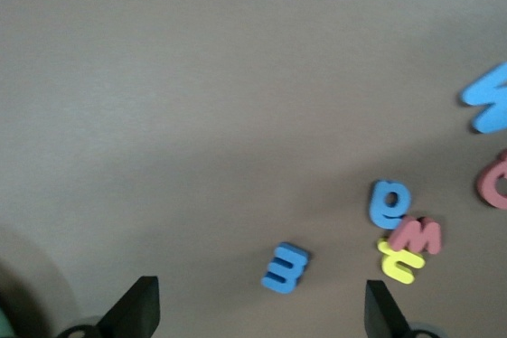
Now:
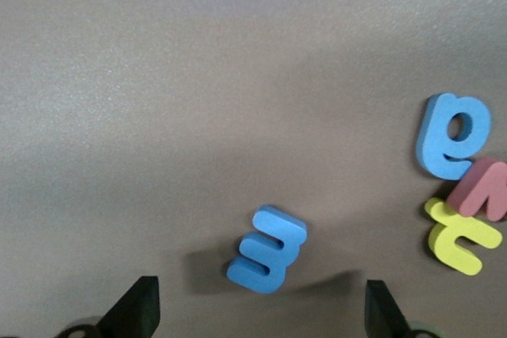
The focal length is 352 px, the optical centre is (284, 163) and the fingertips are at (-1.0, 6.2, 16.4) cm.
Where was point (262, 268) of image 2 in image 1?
[281, 279]
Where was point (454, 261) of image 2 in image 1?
[396, 275]
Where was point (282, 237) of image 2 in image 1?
[292, 261]
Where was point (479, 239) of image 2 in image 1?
[410, 262]
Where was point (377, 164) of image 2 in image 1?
[346, 219]
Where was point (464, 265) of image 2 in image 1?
[403, 277]
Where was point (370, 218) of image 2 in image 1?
[345, 250]
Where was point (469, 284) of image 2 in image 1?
[407, 289]
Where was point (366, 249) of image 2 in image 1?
[344, 269]
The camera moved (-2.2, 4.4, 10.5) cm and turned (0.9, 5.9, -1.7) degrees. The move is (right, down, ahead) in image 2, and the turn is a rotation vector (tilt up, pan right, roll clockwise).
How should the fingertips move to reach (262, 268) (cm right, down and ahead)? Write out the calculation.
In image 1: (281, 279)
Lens distortion: small
Without the rotation = (281, 279) rotated by (-0.9, -5.9, 1.7) degrees = (241, 285)
Parallax in x = 241 − 262 = -21 px
Pixels from centre = 241 − 284 = -43 px
Depth = (focal length × move right − pixels from centre × move ahead) / parallax = (352 × (-2.2) − (-43) × 10.5) / (-21) = (-774.4 − (-451.5)) / (-21) = -322.9 / (-21) = 15.4 cm
Right of the camera = (x − centre x) × depth / focal length = (262 − 284) × 15.4 / 352 = -1.0 cm
Down from the camera = (y − centre y) × depth / focal length = (268 − 163) × 15.4 / 352 = 4.6 cm
From the fingertips = (right, down, depth) − fingertips = (-1.0, 4.6, 15.4) − (-1.0, 6.2, 16.4) = (0.0, -1.6, -1.0) cm
Is that point where the fingertips would close? maybe
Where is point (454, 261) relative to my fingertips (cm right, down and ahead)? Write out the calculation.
In image 1: (396, 275)
Lens distortion: small
Without the rotation = (396, 275) rotated by (-0.9, -5.9, 1.7) degrees = (354, 281)
Parallax in x = 354 − 454 = -100 px
Pixels from centre = 354 − 284 = 70 px
Depth = (focal length × move right − pixels from centre × move ahead) / parallax = (352 × (-2.2) − 70 × 10.5) / (-100) = (-774.4 − 735) / (-100) = -1509.4 / (-100) = 15.1 cm
Right of the camera = (x − centre x) × depth / focal length = (454 − 284) × 15.1 / 352 = 7.3 cm
Down from the camera = (y − centre y) × depth / focal length = (261 − 163) × 15.1 / 352 = 4.2 cm
From the fingertips = (right, down, depth) − fingertips = (7.3, 4.2, 15.1) − (-1.0, 6.2, 16.4) = (8.3, -2.0, -1.3) cm
Is that point where the fingertips would close? no
